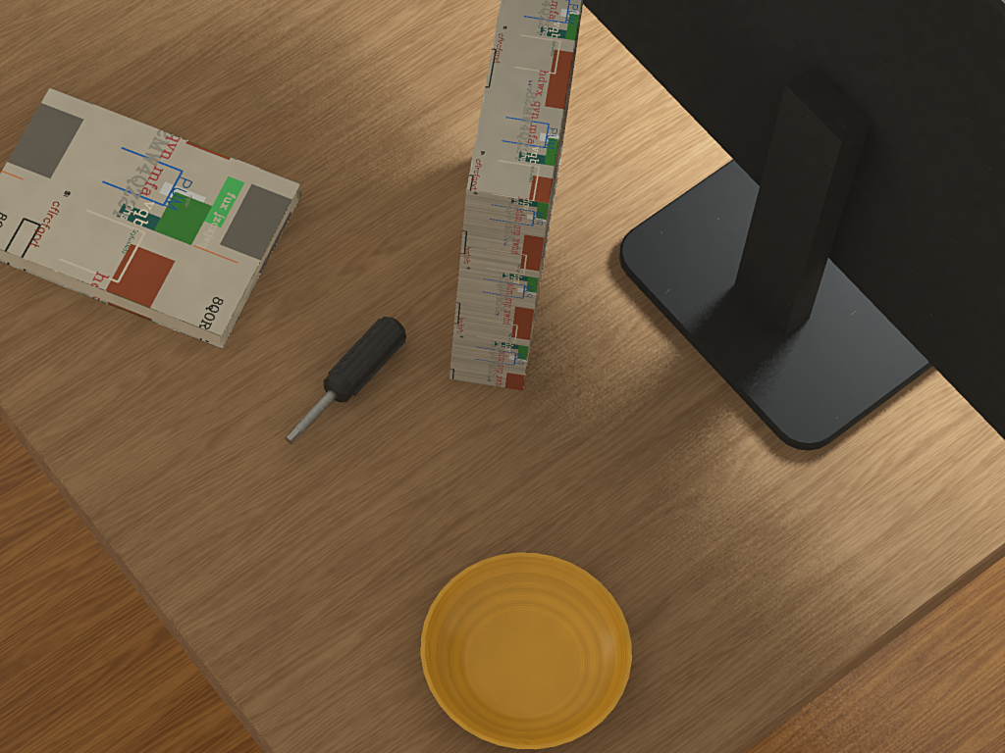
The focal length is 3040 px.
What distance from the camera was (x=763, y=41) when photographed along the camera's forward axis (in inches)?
80.27

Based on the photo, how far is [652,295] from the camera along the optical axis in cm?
222.2

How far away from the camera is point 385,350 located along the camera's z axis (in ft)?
7.136

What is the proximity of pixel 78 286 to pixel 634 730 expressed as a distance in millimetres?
519

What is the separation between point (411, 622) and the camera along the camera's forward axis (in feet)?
6.897

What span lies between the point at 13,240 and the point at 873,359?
2.068 ft

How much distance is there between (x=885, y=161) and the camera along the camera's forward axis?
6.548ft

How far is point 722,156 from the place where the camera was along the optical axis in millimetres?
2291

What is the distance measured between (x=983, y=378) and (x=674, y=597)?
26.4 cm

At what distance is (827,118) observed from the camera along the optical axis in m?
1.979

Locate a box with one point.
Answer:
(512, 189)

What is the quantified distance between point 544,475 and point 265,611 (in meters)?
0.223

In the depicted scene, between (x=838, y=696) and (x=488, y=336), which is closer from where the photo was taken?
(x=488, y=336)

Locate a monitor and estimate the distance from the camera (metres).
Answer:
[841, 182], 2.034 metres

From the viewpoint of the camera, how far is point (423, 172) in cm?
226.9

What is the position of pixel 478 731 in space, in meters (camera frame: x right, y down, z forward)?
(-0.016, 0.239, 2.040)

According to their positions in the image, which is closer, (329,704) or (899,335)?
(329,704)

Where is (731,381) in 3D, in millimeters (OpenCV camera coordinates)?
(166, 4, 2193)
